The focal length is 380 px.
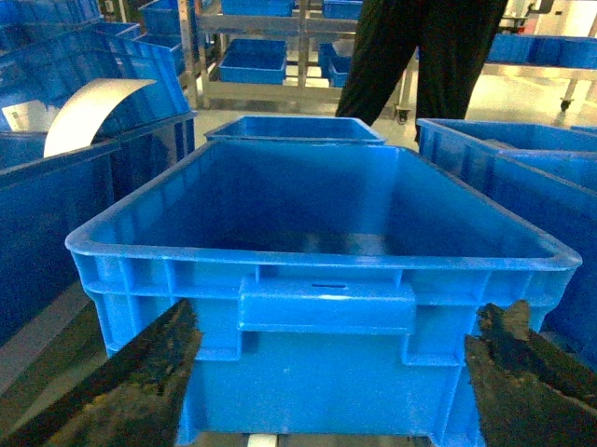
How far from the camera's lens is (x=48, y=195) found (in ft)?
1.41

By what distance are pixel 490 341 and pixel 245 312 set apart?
150mm

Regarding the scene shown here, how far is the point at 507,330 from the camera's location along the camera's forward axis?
3.38 inches

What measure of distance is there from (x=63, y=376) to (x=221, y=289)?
0.787 feet

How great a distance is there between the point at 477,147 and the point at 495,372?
0.66 m

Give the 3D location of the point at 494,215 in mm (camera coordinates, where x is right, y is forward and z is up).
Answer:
(159, 319, 15)

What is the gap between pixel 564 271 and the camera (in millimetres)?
230

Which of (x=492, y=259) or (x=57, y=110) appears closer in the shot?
(x=492, y=259)

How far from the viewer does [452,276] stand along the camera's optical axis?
8.97 inches

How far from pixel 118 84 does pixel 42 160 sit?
0.22m

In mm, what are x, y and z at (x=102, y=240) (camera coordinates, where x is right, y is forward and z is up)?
(-134, 246, -5)

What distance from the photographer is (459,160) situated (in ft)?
2.46

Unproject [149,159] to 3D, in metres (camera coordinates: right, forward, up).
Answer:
(-0.307, 0.733, 0.144)

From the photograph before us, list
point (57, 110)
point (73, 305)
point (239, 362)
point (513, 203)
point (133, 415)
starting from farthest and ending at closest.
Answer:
point (57, 110), point (513, 203), point (73, 305), point (239, 362), point (133, 415)

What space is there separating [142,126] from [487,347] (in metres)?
0.73

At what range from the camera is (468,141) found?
70.1 cm

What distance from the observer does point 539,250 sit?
0.26 meters

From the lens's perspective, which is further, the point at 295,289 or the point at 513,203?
the point at 513,203

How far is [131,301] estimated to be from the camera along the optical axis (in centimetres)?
22.8

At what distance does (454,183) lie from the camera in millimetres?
400

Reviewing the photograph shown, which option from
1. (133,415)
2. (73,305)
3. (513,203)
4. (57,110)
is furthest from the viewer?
(57,110)

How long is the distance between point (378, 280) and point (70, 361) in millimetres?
327
